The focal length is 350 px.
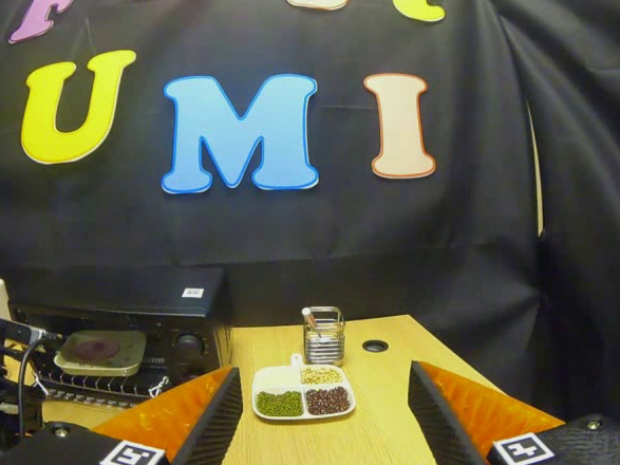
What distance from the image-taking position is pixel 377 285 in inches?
28.98

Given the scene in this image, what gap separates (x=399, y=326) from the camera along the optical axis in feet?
2.36

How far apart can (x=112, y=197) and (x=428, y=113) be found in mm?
730

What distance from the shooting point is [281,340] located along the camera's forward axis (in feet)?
2.17

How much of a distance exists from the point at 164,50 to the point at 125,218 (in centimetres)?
43.0

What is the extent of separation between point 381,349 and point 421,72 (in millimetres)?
711

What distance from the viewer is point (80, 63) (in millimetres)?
566

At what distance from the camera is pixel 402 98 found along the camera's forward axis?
0.69 meters

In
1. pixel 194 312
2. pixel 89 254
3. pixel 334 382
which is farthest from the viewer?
pixel 89 254

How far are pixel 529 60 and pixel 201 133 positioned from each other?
869mm

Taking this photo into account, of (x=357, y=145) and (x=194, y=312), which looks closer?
(x=194, y=312)

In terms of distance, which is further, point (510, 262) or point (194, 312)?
point (510, 262)

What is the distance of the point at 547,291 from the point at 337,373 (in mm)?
626

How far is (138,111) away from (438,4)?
2.804 feet

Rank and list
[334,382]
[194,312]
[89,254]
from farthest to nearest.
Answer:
[89,254], [334,382], [194,312]

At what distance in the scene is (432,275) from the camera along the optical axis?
0.76 meters

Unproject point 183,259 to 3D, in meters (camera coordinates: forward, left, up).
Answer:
(0.661, 0.261, -0.063)

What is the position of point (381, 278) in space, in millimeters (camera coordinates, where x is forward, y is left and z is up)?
(736, -160, -117)

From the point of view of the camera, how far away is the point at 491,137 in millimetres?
719

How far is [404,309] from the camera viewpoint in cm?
75.5

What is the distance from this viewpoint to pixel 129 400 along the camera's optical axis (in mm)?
364

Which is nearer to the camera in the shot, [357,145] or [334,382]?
[334,382]

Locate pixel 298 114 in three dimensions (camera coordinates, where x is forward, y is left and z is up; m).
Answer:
(0.658, 0.025, 0.275)
